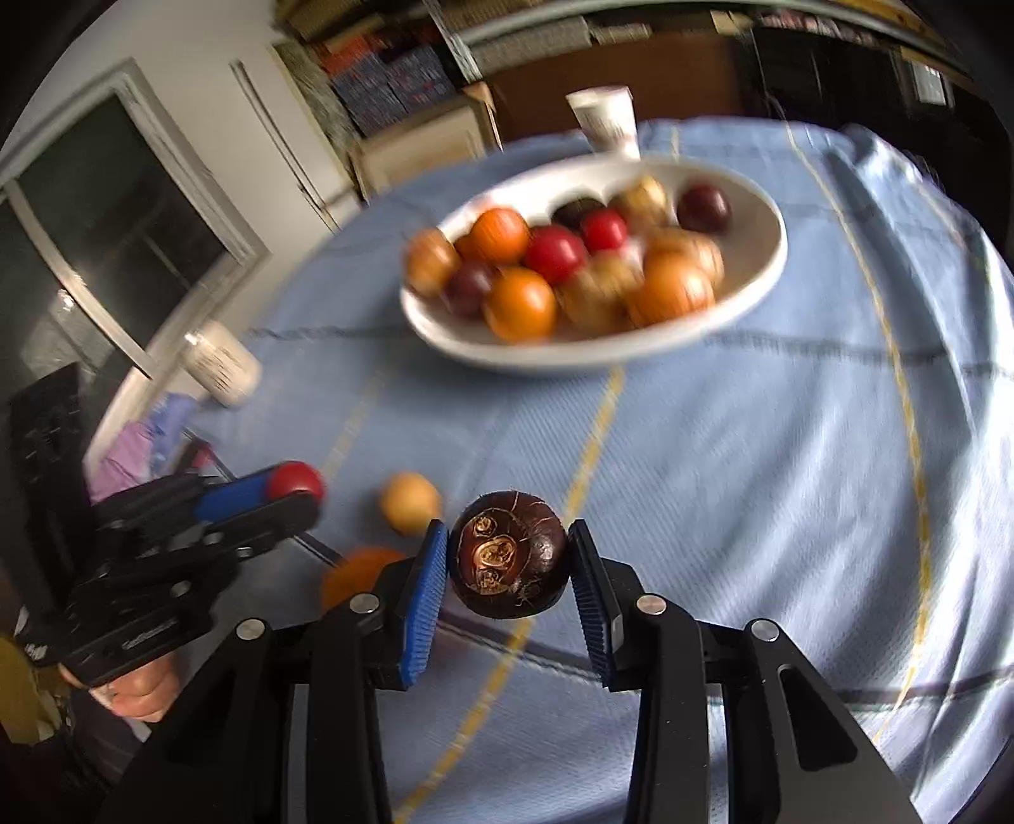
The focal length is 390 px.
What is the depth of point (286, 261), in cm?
119.4
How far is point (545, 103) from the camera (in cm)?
90.0
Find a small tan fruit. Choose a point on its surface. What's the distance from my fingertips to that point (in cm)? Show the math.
Where the fingertips would meet: at (513, 540), depth ≈ 12.9 cm
Small tan fruit: at (410, 502), depth ≈ 16.6 cm
Ahead = object depth − fingertip depth = 16.6 − 12.9 = 3.7 cm
Right of the fingertips ≈ -4.5 cm
Down from the fingertips ≈ -0.6 cm
Distance = √(ahead² + right² + down²) = √(3.7² + (-4.5)² + (-0.6)²) = 5.9 cm
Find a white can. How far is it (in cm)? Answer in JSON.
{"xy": [222, 371], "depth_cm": 31.7}
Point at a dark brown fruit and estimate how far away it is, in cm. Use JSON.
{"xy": [509, 553], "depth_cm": 10.5}
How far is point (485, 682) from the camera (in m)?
0.13
